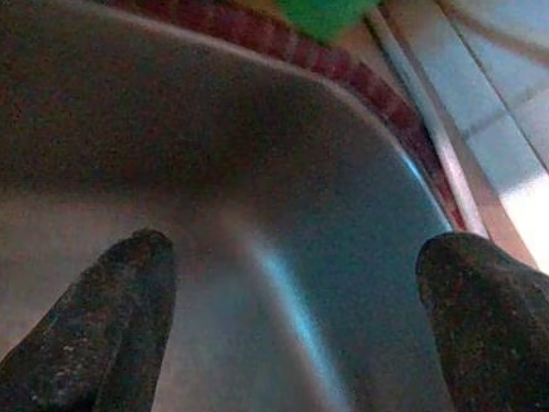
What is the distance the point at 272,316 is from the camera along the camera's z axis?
1.224 ft

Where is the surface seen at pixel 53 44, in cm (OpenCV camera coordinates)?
(-8.5, -6.2, 19.4)

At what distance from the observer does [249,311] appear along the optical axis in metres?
0.368

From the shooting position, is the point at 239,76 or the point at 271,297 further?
the point at 271,297

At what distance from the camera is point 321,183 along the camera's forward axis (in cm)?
35.2

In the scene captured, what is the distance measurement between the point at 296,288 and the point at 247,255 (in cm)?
4.4

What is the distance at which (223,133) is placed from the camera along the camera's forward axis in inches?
12.19

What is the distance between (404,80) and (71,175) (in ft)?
0.725

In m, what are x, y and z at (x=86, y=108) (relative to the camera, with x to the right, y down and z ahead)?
(-0.088, -0.045, 0.234)

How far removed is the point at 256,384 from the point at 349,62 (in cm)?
22.0

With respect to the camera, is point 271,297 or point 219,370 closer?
point 219,370

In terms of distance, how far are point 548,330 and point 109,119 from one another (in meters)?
0.225

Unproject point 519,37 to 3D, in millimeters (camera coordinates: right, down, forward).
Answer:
(174, -120, 374)

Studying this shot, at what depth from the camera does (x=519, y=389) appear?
0.067 m

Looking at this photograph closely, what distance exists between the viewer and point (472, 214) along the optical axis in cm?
31.4

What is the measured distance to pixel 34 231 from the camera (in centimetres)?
27.9

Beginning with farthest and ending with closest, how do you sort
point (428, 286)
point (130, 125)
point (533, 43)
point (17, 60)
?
point (533, 43), point (130, 125), point (17, 60), point (428, 286)

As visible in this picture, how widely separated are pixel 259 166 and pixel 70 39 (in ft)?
0.559

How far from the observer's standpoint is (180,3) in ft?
0.717

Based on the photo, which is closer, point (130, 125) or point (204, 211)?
point (130, 125)

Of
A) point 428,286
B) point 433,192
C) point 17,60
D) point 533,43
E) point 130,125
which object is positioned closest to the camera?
point 428,286

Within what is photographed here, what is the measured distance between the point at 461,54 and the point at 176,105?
243 mm

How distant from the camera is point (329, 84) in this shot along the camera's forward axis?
0.310 metres
